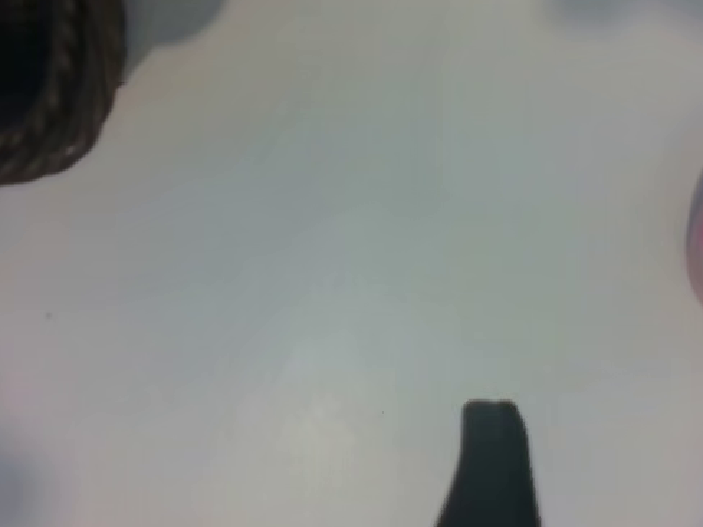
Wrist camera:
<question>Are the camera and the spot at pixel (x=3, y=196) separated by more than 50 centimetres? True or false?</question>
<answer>False.</answer>
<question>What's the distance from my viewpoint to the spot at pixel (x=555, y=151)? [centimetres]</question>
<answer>22.1 centimetres.</answer>
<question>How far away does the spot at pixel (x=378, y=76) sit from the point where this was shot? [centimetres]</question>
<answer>22.5 centimetres.</answer>
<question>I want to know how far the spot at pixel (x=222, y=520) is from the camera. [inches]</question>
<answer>9.6 inches.</answer>
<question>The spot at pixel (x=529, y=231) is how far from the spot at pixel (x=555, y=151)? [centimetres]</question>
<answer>2.6 centimetres.</answer>
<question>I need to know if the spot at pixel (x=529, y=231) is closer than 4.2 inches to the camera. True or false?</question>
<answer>False.</answer>
